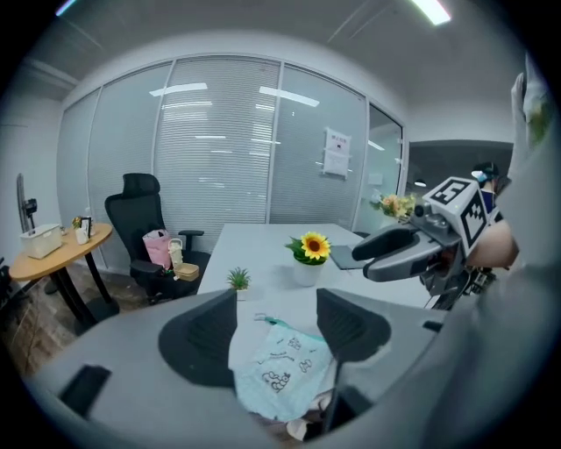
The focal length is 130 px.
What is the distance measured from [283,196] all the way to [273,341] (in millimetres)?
1147

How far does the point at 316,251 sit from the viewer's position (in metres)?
0.37

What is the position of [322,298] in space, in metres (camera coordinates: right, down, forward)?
(0.030, 0.052, 0.083)

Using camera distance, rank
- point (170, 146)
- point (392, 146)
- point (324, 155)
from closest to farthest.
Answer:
point (170, 146) < point (324, 155) < point (392, 146)

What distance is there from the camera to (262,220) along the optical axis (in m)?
1.26

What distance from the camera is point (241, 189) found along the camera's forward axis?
113.3 centimetres

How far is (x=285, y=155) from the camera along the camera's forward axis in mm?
1137

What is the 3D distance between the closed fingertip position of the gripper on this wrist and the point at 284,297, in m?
0.29

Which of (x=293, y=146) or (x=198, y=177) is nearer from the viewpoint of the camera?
(x=198, y=177)

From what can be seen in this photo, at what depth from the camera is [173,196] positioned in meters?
0.98

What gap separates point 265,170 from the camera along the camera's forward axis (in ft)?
3.72

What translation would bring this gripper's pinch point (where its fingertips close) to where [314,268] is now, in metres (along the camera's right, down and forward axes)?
(0.093, 0.076, 0.257)

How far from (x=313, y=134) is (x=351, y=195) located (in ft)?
2.69

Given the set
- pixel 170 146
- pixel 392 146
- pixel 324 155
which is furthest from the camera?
pixel 392 146

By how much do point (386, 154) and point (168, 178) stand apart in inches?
105.31

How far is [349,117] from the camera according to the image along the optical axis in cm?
116.0

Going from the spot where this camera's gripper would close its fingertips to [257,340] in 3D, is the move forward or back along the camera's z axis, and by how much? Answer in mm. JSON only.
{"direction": "forward", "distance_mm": 111}

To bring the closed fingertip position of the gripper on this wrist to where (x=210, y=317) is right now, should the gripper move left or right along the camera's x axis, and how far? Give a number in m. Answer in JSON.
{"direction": "left", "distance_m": 0.044}

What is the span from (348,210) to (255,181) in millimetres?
1130

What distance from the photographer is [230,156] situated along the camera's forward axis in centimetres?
102.5

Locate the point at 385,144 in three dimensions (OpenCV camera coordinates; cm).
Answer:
(154.5, -117.2, 144.6)

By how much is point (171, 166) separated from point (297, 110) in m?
1.27

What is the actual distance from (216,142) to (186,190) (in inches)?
19.34

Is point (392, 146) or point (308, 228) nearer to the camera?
point (308, 228)

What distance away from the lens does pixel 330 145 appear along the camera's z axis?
120.7cm

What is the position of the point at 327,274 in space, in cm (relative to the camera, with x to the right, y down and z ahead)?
(18.2, 19.2, 46.6)

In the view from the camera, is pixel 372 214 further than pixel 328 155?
Yes
